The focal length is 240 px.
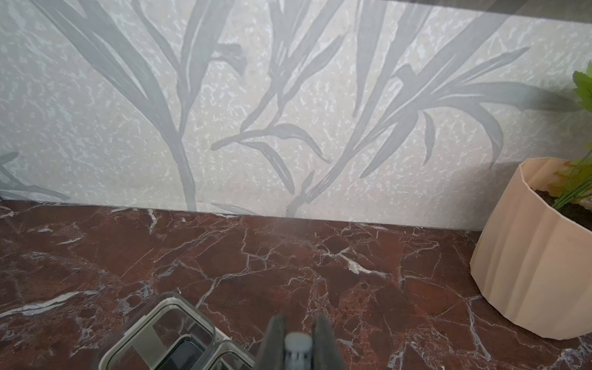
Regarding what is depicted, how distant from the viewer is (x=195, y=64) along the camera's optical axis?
1.176ft

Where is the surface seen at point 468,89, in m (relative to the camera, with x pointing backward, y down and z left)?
(-0.373, -0.138, -0.267)

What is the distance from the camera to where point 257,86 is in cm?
37.5

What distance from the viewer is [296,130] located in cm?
41.5

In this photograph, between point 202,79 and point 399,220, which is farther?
point 399,220

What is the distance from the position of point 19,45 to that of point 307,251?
0.508m

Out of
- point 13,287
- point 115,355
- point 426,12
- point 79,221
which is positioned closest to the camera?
point 115,355

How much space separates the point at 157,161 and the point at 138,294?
21.4 centimetres

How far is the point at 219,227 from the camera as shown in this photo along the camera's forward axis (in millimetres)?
458

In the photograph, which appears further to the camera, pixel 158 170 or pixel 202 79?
pixel 158 170

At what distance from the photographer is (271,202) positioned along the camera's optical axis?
49.6 cm

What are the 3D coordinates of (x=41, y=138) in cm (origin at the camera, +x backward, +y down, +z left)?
(-42.4, -7.4, 43.9)

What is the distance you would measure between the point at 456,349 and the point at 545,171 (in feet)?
0.969

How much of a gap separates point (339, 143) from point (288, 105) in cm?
10.9

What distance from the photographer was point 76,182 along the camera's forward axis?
1.556ft

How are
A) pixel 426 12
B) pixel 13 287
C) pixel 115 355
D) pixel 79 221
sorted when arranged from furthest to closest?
1. pixel 79 221
2. pixel 13 287
3. pixel 426 12
4. pixel 115 355

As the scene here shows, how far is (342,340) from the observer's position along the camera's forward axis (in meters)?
0.322

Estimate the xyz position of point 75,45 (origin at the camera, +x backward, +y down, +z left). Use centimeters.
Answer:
(-34.6, -18.2, 30.8)

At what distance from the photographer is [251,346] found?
0.309 metres

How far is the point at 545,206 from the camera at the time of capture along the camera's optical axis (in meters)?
0.274

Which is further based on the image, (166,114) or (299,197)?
(299,197)

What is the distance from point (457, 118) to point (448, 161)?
7.9 centimetres

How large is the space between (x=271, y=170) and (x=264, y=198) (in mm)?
65
